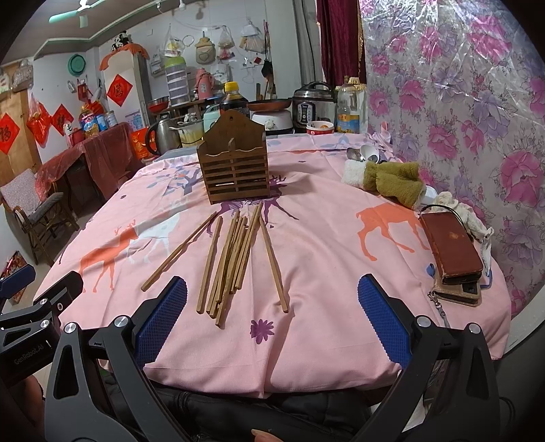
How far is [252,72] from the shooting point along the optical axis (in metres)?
2.09

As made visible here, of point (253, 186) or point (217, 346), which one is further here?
point (253, 186)

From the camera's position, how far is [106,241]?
36.3 centimetres

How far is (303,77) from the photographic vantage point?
2005 mm

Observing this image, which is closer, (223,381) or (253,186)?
(223,381)

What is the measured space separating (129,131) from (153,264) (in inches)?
89.02

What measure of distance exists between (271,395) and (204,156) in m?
0.43

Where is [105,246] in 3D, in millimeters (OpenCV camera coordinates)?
(-376, 65, 355)

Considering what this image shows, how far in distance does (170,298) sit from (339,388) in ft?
0.64

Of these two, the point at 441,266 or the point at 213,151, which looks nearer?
the point at 441,266

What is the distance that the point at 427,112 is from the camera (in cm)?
40.1

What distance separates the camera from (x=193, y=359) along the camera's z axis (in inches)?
7.26

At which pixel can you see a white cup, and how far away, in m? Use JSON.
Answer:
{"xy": [366, 153], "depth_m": 0.615}

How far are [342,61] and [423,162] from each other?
0.76 metres

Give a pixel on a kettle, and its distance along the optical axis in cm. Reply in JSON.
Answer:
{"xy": [163, 135], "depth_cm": 101.9}

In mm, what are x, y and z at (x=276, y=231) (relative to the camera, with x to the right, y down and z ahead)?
(6, 24, 365)

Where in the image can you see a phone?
(453, 251)

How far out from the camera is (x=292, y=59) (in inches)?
73.57

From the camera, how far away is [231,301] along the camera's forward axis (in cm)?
25.7

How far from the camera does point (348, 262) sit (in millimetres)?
285
